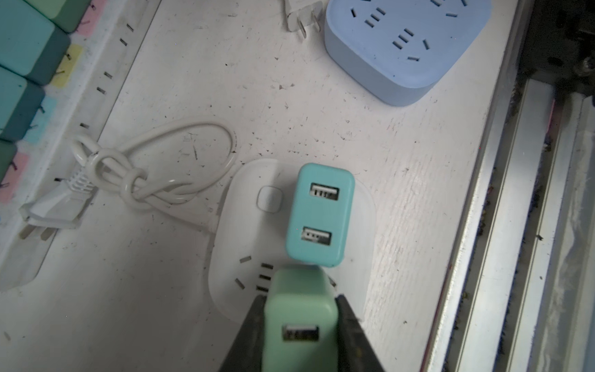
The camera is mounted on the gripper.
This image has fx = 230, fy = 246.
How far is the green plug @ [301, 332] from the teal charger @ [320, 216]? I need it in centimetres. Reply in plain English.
In the real scene, the green plug @ [301, 332] and the teal charger @ [320, 216] are separated by 4.0 cm, point to point.
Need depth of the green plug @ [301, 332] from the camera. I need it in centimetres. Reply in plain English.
The camera sees the green plug @ [301, 332] at a depth of 7.9 cm.
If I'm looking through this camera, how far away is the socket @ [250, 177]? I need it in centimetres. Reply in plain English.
The camera is separated from the socket @ [250, 177] by 15.0 cm.
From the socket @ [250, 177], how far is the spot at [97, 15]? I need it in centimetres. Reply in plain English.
The actual distance between the socket @ [250, 177] and the spot at [97, 15] is close to 17.4 cm.
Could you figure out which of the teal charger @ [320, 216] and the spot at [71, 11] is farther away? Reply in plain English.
Given the teal charger @ [320, 216] and the spot at [71, 11], the farther one from the lens is the spot at [71, 11].
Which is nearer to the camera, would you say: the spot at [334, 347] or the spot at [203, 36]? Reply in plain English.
Weighing the spot at [334, 347] against the spot at [203, 36] for camera distance, the nearer is the spot at [334, 347].
